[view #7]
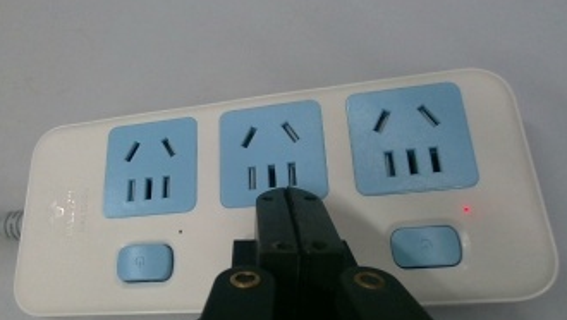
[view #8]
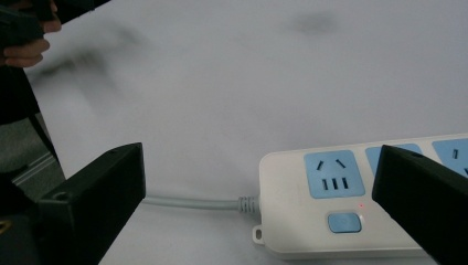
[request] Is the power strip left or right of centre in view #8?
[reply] right
